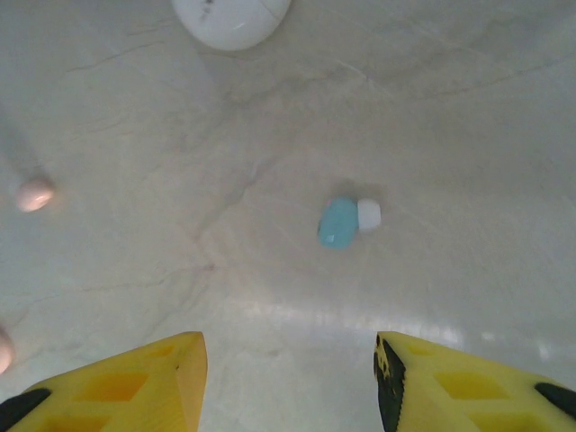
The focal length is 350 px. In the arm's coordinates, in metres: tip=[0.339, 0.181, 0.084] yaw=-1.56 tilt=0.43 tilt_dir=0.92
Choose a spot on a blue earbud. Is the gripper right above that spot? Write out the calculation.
Blue earbud: at (346, 223)
Going straight down, the gripper lands at: (342, 267)
Gap right in the picture: about 0.004 m
Gap up in the picture: about 0.023 m
Picture right, in the arm's axes = (cos(yaw), sin(yaw)) = (cos(-1.56), sin(-1.56)) = (0.011, -1.000)
Picture up, in the arm's axes = (-sin(yaw), cos(yaw)) = (1.000, 0.011)
Move = gap right * picture right + gap up * picture up = 0.004 * (0.011, -1.000) + 0.023 * (1.000, 0.011) = (0.023, -0.004) m
Goal = tip + move = (0.339, 0.181) + (0.023, -0.004) = (0.362, 0.177) m
Length of the move = sqrt(0.023^2 + (-0.004)^2) = 0.023 m
Lined up (within 0.02 m)? 0.023 >= 0.02, so no
